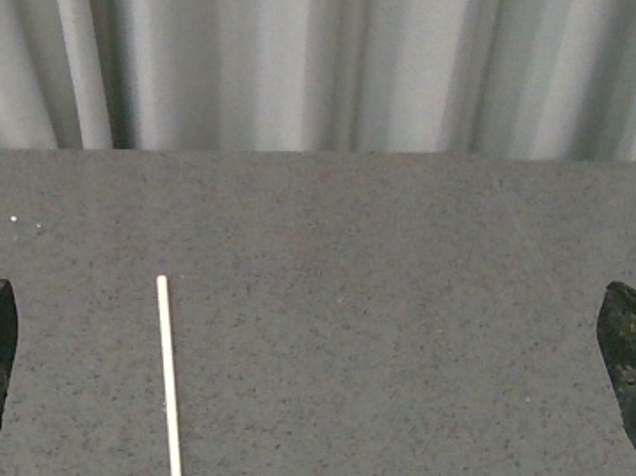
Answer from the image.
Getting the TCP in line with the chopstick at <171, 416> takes 46 mm to the left and 281 mm down.
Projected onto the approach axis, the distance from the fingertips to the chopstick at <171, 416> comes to 204 mm.
